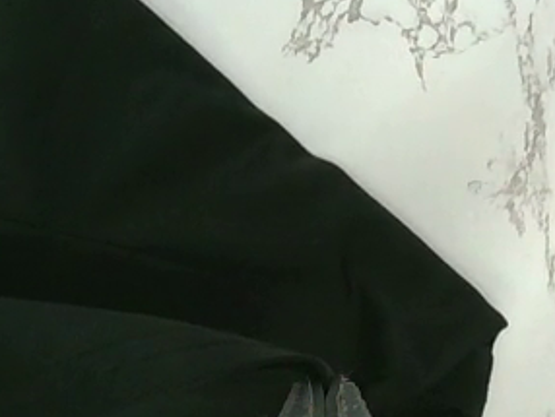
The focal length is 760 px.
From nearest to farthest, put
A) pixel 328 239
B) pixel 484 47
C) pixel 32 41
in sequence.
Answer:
1. pixel 32 41
2. pixel 328 239
3. pixel 484 47

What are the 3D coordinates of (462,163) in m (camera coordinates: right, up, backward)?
(0.072, 0.017, -0.293)

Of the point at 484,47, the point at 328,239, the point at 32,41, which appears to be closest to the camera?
the point at 32,41

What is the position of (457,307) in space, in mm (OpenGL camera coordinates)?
(67, -37, -276)

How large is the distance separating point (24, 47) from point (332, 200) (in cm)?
10.7

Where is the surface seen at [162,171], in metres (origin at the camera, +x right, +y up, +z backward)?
(-0.036, 0.011, -0.248)

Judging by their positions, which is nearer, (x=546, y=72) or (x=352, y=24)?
(x=352, y=24)

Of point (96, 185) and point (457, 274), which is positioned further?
point (457, 274)

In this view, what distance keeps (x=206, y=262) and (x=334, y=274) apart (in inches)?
1.79

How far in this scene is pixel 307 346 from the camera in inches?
10.25

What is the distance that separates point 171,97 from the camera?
0.818 ft

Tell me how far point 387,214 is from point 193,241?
7.0 cm

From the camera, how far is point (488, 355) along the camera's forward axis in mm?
281

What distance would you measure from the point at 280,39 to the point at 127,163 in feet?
0.226

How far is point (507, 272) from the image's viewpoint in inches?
11.83

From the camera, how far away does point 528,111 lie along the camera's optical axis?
30.5 cm

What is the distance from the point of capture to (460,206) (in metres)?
0.293

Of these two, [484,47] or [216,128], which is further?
[484,47]

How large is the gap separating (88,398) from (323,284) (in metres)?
0.086

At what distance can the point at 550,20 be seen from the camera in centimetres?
30.9

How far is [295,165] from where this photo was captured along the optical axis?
0.261 m

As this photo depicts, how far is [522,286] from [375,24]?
0.119 metres

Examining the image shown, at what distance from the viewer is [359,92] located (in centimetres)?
27.8
